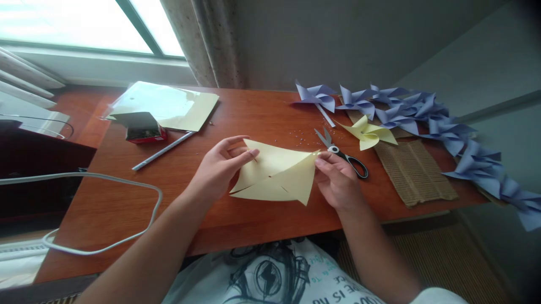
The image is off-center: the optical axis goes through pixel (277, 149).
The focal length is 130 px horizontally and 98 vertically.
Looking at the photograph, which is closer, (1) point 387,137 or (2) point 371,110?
(1) point 387,137

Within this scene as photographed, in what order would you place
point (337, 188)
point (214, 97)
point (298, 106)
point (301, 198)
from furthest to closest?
point (298, 106) → point (214, 97) → point (301, 198) → point (337, 188)

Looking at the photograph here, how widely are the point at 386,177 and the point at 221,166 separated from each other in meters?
0.39

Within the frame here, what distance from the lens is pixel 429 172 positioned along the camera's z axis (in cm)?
37.4

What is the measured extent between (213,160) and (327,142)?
274 millimetres

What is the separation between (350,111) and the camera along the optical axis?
0.43 metres

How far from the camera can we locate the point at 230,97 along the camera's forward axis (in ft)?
1.21

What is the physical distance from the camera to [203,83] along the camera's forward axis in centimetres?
105.2

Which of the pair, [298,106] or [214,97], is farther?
[298,106]

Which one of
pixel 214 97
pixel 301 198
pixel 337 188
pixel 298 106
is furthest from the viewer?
pixel 298 106

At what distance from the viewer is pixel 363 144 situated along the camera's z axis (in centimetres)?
34.7

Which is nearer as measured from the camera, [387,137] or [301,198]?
[301,198]

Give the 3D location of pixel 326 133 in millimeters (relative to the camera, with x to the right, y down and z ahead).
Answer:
(132, -58, 359)

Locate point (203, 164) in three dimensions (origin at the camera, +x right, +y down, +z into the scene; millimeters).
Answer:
(-111, 30, 200)

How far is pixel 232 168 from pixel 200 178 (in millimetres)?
45

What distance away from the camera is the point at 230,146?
0.25 meters

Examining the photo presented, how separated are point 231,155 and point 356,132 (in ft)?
1.14

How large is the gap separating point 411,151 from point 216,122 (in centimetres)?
56.3

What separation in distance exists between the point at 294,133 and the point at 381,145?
0.837 ft

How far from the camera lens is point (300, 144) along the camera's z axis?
0.34 m

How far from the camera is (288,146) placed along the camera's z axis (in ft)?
1.08

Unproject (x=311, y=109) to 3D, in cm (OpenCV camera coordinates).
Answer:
(10.5, -16.1, 40.6)

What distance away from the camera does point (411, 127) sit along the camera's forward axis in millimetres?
410
